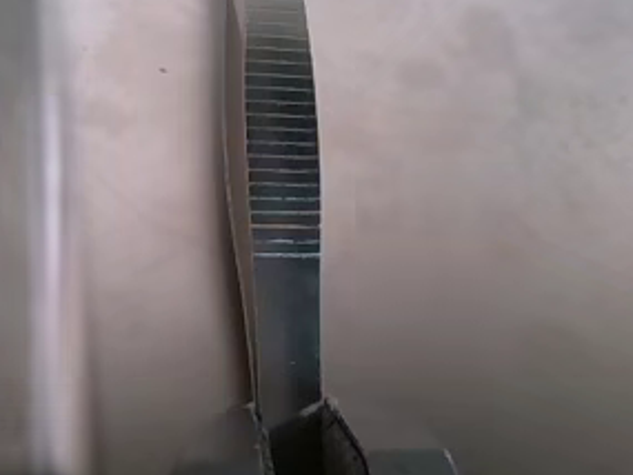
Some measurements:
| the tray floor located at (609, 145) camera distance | 14.9 centimeters |
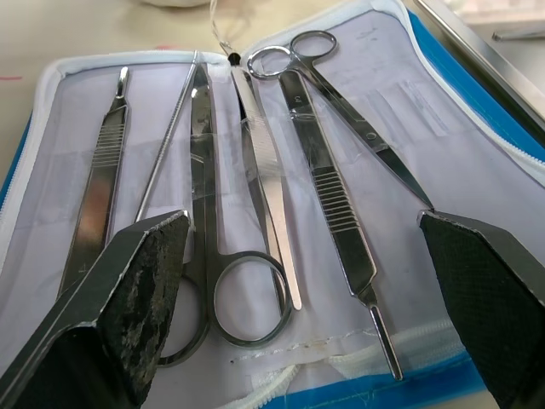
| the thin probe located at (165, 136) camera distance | 12.8 centimeters |
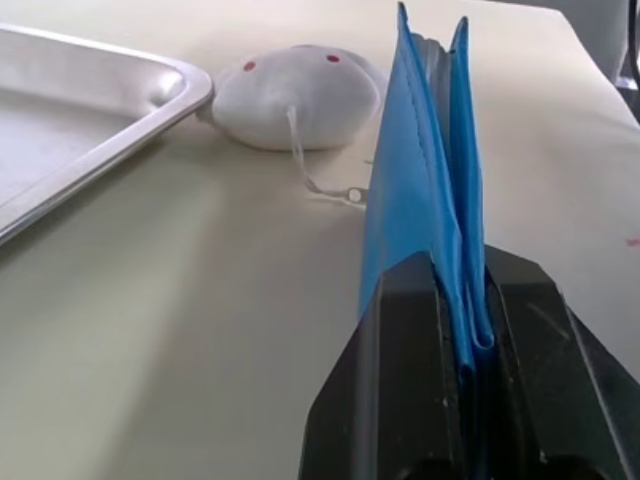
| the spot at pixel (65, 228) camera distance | 23.0 centimeters |
